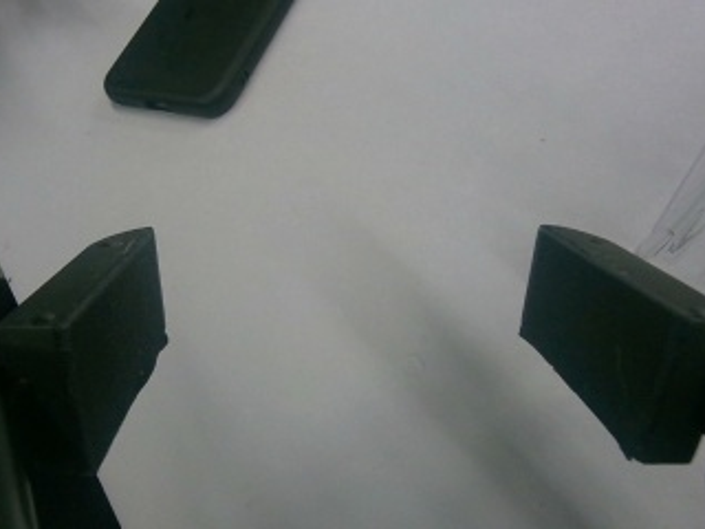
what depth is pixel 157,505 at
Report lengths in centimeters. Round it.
14

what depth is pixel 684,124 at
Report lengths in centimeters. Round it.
16

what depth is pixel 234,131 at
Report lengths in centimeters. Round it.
21

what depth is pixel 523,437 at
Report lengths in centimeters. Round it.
13

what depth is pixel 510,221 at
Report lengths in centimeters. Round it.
16

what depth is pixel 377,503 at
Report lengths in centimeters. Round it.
13

